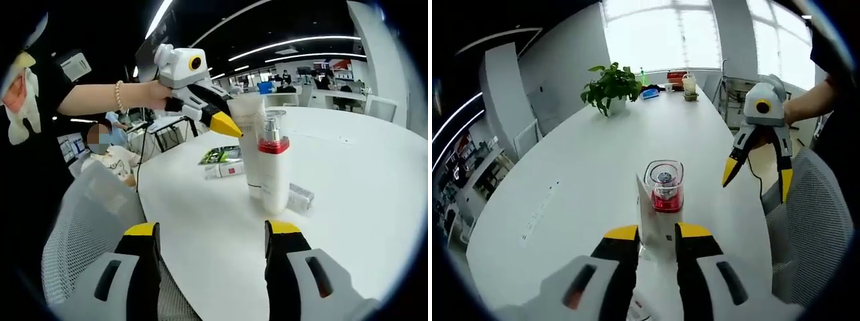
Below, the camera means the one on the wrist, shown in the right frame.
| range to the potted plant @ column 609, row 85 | 0.688m |
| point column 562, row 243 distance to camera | 0.237m |
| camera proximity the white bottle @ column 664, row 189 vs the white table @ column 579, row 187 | The white bottle |
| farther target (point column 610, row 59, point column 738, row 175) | Point column 610, row 59 |
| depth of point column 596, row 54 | 1.791m |
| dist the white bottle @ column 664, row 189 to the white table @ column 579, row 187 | 0.335m |
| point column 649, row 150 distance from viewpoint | 0.470m |
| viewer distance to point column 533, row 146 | 0.931m |
